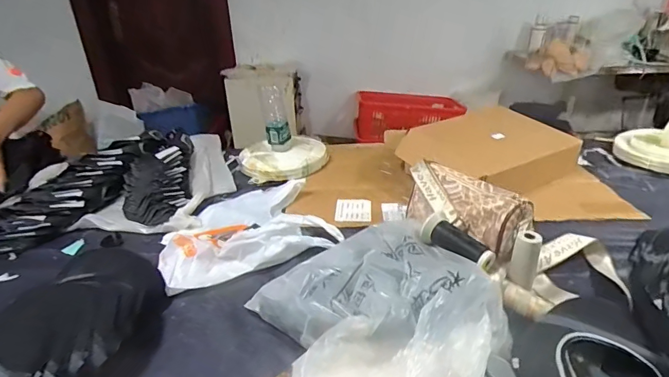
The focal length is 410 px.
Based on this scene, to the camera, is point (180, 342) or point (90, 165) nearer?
point (180, 342)

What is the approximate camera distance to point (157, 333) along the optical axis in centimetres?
61.1

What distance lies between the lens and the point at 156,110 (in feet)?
7.93

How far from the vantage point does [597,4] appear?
2.29m

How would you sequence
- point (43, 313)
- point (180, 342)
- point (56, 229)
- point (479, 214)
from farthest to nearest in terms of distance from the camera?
point (56, 229), point (479, 214), point (180, 342), point (43, 313)

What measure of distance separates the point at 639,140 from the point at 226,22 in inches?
85.02

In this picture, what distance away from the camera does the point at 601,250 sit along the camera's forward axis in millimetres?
727

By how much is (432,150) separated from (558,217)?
0.981 ft

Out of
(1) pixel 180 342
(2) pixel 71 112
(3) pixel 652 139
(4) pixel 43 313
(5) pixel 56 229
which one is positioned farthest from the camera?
(2) pixel 71 112

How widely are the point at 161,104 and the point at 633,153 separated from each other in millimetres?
2345

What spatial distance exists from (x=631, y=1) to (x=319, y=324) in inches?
102.72

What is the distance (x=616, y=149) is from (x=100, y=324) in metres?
1.21

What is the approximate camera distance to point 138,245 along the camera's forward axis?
84.1cm

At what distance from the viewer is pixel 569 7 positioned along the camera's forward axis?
232.9 cm

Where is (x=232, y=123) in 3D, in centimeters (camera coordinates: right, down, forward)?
(-59.2, -37.5, 237.6)

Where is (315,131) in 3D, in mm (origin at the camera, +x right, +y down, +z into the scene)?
(-123, -363, 2618)

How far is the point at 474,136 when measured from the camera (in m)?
1.00

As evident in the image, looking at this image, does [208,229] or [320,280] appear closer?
[320,280]

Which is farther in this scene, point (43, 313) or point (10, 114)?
point (10, 114)

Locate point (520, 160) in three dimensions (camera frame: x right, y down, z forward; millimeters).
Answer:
(432, -64, 954)

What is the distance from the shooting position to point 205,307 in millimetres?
670

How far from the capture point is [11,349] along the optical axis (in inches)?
18.95

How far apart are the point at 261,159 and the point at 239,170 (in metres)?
0.09
